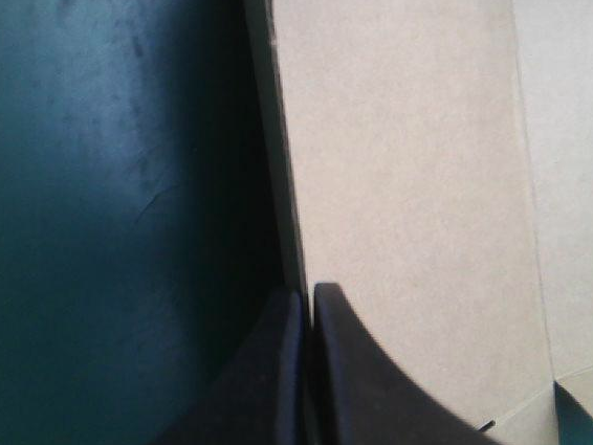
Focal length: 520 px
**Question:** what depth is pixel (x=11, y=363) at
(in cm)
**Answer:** It's roughly 22.7 centimeters from the lens.

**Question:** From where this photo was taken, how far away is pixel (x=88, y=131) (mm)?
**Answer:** Maybe 226 millimeters.

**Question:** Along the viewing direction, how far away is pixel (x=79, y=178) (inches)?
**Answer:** 9.0 inches.

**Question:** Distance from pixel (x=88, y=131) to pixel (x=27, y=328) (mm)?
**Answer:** They're about 88 millimeters apart.

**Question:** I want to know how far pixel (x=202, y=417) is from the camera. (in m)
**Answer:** Its depth is about 0.071 meters.

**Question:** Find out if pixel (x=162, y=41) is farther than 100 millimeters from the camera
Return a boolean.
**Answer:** True

